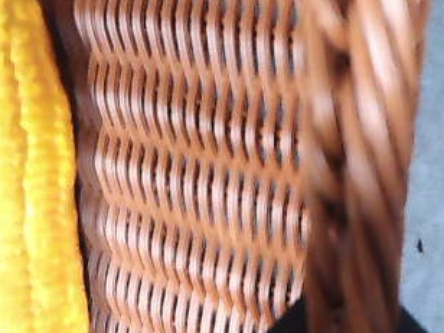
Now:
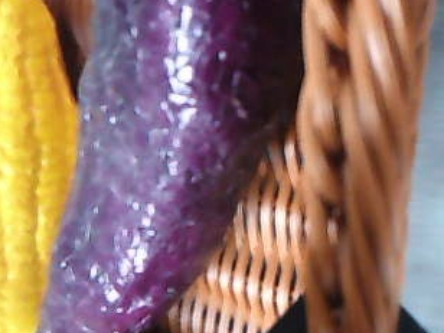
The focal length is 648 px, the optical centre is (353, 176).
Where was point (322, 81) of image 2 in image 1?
moved
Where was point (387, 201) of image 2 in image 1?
moved
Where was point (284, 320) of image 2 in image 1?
on the gripper
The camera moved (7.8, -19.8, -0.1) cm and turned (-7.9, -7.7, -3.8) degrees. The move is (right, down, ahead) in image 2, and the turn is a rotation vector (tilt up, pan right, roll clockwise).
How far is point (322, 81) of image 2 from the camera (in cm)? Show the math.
In image 1: it moved, so can't triangulate
Estimated depth ~ 9.0 cm
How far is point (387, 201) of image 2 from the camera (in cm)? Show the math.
In image 1: it moved, so can't triangulate
Estimated depth ~ 9.1 cm
